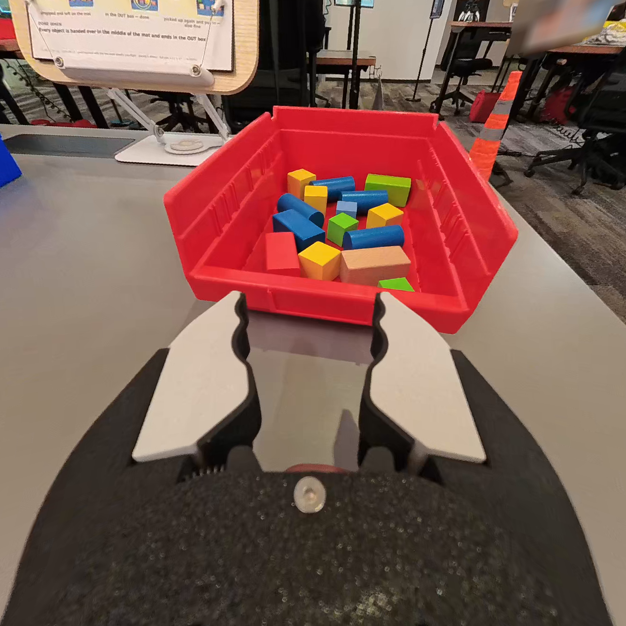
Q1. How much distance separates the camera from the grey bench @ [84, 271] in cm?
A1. 27.5 cm

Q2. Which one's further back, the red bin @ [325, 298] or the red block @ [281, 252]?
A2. the red block

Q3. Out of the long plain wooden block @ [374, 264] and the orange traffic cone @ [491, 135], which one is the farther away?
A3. the orange traffic cone

